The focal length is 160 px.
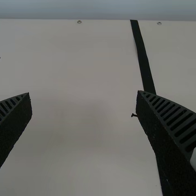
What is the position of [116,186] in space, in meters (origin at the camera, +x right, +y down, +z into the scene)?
(0.027, 0.131, 0.236)

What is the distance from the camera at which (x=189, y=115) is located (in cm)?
8.4

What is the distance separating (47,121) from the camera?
0.299m

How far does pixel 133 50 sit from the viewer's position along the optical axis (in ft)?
1.403

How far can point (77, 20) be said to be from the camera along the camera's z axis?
525 millimetres

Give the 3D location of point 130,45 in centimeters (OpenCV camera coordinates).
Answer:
(9.0, -14.5, 44.3)

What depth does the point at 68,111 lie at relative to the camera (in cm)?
31.3

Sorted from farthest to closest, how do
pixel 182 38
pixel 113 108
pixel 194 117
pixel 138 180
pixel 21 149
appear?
pixel 182 38, pixel 113 108, pixel 21 149, pixel 138 180, pixel 194 117

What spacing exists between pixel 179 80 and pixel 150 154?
19.2 centimetres

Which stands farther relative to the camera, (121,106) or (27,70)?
(27,70)

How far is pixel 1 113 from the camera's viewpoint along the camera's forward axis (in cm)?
9.0

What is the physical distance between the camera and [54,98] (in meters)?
0.333

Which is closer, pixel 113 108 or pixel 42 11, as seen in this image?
pixel 113 108

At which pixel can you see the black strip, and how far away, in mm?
[142, 53], 420 mm

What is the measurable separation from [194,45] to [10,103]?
1.619 ft

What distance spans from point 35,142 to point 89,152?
0.097 meters

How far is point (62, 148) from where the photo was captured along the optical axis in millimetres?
269

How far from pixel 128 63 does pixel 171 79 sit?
0.106m
